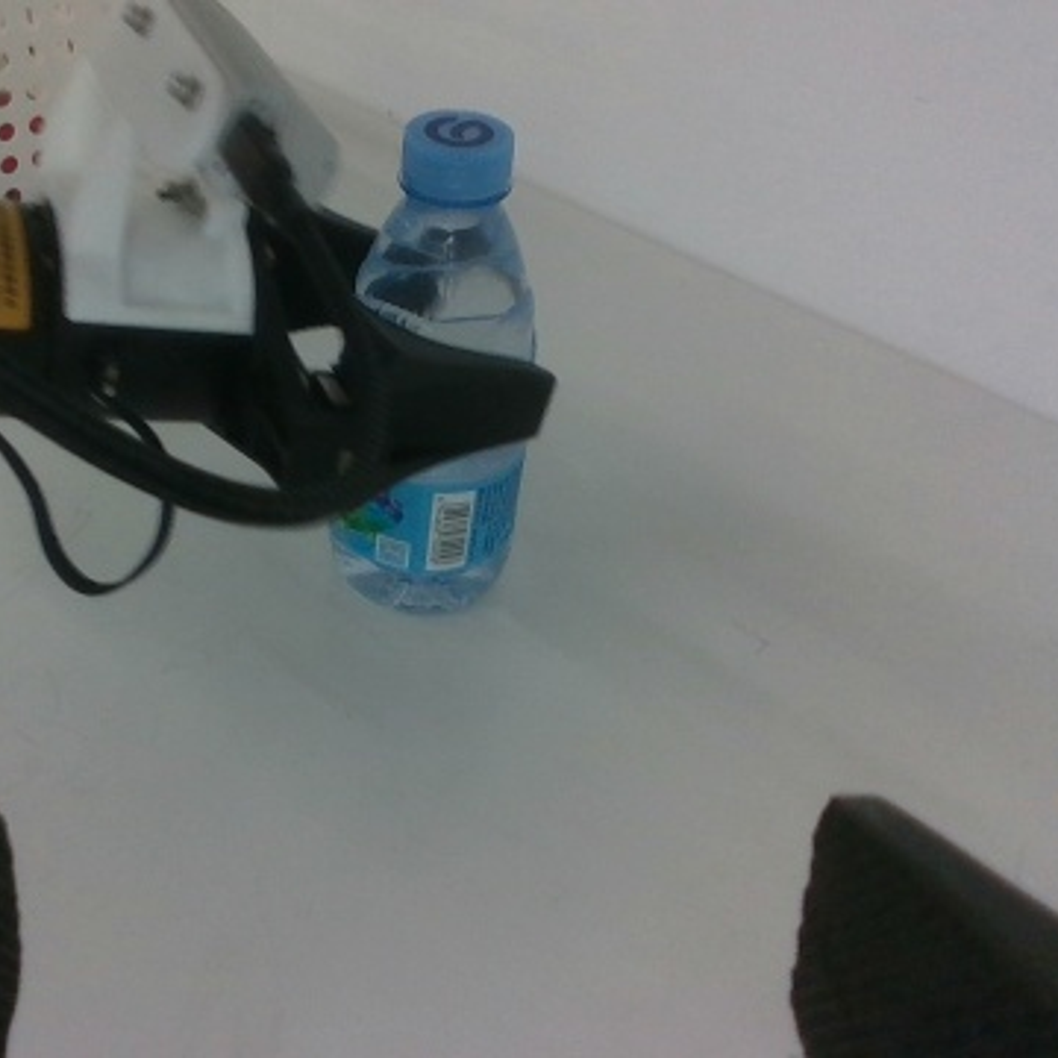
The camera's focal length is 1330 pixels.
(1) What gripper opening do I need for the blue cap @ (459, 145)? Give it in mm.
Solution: Approximately 29 mm.
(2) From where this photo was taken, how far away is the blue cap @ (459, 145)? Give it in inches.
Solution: Its depth is about 13.9 in.
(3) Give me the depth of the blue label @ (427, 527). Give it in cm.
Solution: Somewhere near 41.9 cm.
